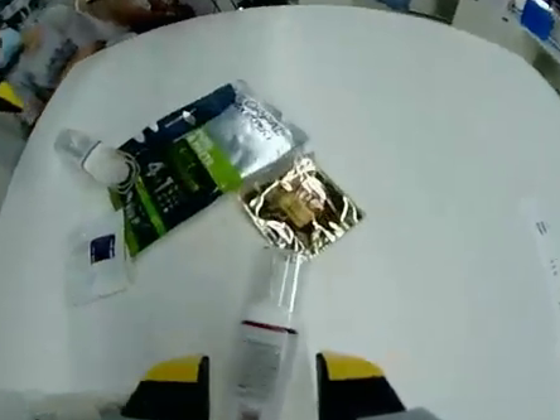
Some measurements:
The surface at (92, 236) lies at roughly 167 mm from the camera.
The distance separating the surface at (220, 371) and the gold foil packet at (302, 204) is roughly 115 mm.
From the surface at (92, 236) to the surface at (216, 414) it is 156 mm.
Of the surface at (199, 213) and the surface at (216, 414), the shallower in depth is the surface at (216, 414).
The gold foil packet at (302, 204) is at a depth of 173 mm.
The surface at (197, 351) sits 132 mm from the camera.
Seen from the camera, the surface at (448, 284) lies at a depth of 148 mm.
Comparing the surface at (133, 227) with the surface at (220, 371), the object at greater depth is the surface at (133, 227).
